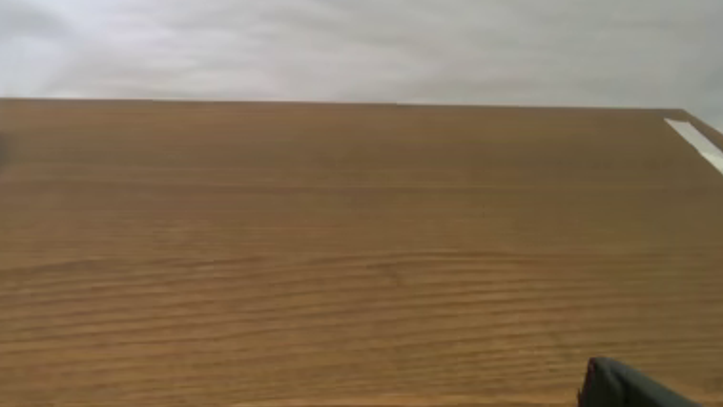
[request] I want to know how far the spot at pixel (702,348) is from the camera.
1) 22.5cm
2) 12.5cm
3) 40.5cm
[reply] 3
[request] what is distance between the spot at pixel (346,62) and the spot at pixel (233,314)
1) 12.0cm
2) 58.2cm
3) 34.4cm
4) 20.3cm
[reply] 3
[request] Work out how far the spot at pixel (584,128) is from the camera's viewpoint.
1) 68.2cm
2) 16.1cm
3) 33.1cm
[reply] 1
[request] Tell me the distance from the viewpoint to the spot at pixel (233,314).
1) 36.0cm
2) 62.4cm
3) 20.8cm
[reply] 1
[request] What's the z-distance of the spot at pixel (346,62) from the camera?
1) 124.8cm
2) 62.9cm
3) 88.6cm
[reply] 2
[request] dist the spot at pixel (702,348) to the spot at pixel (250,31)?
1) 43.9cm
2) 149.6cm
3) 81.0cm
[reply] 1
